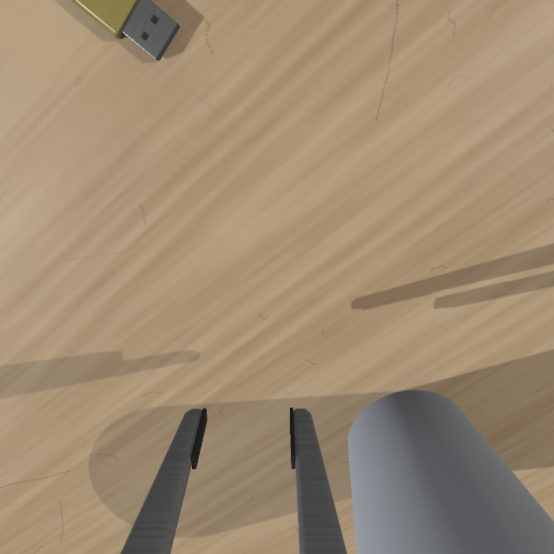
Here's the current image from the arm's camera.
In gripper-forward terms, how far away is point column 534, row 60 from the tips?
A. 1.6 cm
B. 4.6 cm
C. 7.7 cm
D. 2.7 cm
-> B
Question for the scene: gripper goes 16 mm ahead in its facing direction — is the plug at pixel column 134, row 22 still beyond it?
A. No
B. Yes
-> B
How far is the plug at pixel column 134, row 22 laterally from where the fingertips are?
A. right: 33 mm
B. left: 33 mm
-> B
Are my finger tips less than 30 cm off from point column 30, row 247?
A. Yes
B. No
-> A
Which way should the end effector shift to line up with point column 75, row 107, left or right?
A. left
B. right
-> A
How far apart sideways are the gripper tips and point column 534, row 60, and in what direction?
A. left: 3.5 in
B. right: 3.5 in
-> B
